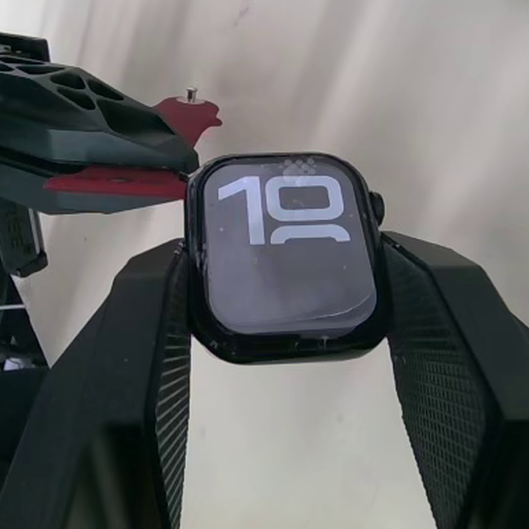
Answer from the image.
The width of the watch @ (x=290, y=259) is 3 centimetres.
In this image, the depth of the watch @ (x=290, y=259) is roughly 9 centimetres.
